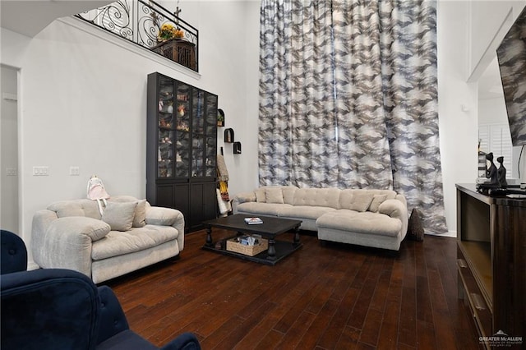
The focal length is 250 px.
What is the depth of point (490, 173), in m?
1.705
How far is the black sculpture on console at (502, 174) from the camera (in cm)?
172.2
